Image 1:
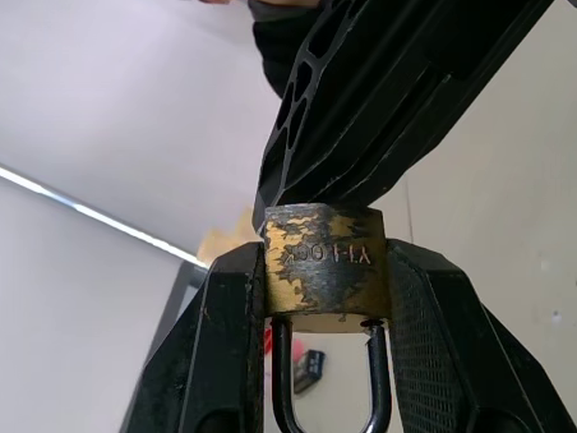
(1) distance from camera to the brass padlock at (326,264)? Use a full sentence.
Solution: The distance between the lens and the brass padlock at (326,264) is 9.3 centimetres.
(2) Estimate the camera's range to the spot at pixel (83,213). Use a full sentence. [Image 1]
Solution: Measured from the camera, the spot at pixel (83,213) is 97.9 centimetres away.
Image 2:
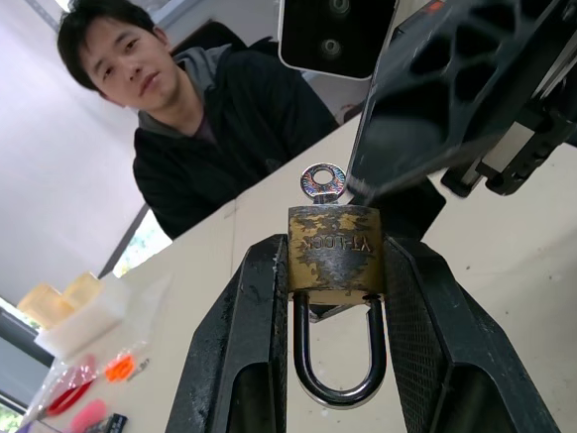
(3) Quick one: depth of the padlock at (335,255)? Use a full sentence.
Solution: The scene depth at the padlock at (335,255) is 9.2 centimetres.
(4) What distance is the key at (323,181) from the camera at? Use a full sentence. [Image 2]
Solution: From the lens, the key at (323,181) is about 10.7 centimetres away.
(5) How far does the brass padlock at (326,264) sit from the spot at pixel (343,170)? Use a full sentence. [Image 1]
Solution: Taking depth into account, the spot at pixel (343,170) and the brass padlock at (326,264) are 2.1 centimetres apart.
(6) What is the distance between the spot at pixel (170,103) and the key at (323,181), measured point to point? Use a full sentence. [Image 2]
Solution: The key at (323,181) lies at a distance from the spot at pixel (170,103) of about 78.5 centimetres.
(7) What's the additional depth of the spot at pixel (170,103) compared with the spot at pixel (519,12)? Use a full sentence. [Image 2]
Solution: Taking the spot at pixel (519,12) as the reference, the spot at pixel (170,103) is farther away by 73.9 centimetres.
